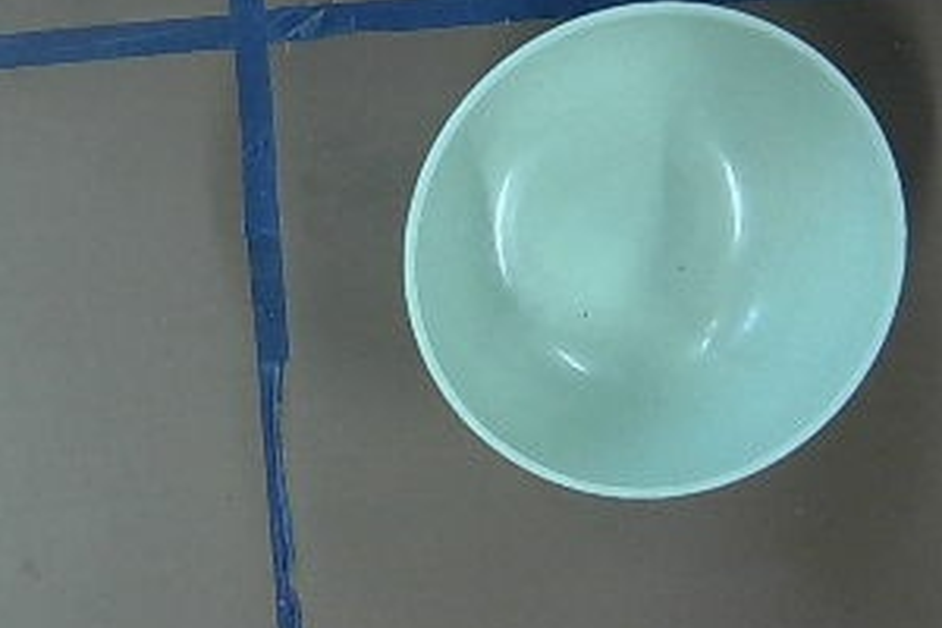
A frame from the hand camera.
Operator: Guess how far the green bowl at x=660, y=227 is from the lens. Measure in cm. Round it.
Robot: 44
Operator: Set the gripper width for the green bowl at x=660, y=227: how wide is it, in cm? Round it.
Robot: 13
